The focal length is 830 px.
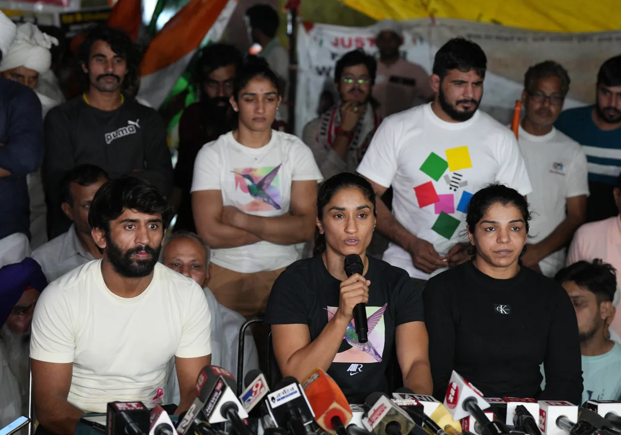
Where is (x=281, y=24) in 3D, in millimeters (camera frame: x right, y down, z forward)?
(-231, -1516, 6527)

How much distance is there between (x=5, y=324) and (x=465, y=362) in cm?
218

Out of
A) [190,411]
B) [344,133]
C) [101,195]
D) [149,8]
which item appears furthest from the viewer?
[149,8]

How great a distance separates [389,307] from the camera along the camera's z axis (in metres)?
3.44

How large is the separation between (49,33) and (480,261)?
4020mm

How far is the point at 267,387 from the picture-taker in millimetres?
2549

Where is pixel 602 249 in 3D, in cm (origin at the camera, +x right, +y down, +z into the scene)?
(168, 18, 475)

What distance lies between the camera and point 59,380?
3205 mm

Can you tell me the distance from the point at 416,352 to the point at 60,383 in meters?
1.41

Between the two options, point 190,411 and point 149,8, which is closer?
point 190,411

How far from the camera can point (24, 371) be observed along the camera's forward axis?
4.02 meters

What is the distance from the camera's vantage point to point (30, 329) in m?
4.00

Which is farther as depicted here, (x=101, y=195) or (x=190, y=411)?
(x=101, y=195)

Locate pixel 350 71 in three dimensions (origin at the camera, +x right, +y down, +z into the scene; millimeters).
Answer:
(269, -983, 5578)

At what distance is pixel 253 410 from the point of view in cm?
274

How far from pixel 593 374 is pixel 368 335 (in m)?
1.48

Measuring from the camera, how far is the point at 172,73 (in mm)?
5930

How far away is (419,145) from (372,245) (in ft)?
3.87

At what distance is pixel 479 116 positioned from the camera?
4.46 metres

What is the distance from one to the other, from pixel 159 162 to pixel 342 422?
2777mm

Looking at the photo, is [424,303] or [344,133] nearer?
[424,303]

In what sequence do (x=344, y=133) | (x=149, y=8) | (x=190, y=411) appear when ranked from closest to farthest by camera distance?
1. (x=190, y=411)
2. (x=344, y=133)
3. (x=149, y=8)

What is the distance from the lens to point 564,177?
507cm
